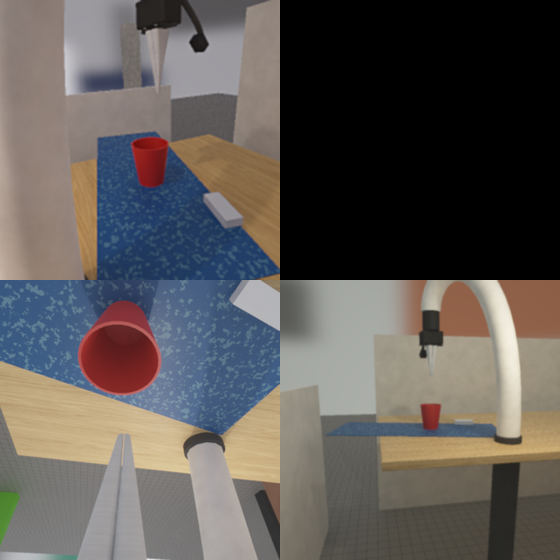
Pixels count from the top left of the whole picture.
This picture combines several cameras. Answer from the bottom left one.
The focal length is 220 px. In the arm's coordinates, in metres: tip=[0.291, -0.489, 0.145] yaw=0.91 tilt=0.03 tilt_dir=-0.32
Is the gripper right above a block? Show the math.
Block: at (258, 301)
Spot straight below the gripper: (132, 311)
Gap right in the image ≈ 0.152 m
Gap up in the image ≈ 0.018 m
Image right, in the arm's axes = (cos(yaw), sin(yaw)) = (cos(0.91), sin(0.91)) = (0.614, 0.790)
Image up, in the arm's axes = (-sin(yaw), cos(yaw)) = (-0.790, 0.614)
Move = gap right × image right + gap up × image up = 0.152 × (0.614, 0.790) + 0.018 × (-0.790, 0.614) = (0.079, 0.131) m
Target = tip + move = (0.291, -0.489) + (0.079, 0.131) = (0.370, -0.358) m
Distance to move = √(0.079² + 0.131²) = 0.153 m
Lined up (within 0.02 m)? 0.153 ≥ 0.02, so no
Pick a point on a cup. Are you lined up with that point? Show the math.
Cup: at (120, 351)
Spot straight below the gripper: (132, 311)
Gap right in the image ≈ -0.018 m
Gap up in the image ≈ -0.047 m
Image right, in the arm's axes = (cos(yaw), sin(yaw)) = (cos(0.91), sin(0.91)) = (0.614, 0.790)
Image up, in the arm's axes = (-sin(yaw), cos(yaw)) = (-0.790, 0.614)
Move = gap right × image right + gap up × image up = -0.018 × (0.614, 0.790) + (-0.047) × (-0.790, 0.614) = (0.026, -0.043) m
Target = tip + move = (0.291, -0.489) + (0.026, -0.043) = (0.317, -0.532) m
Distance to move = √(0.026² + (-0.043)²) = 0.050 m
Lined up (within 0.02 m)? 0.050 ≥ 0.02, so no
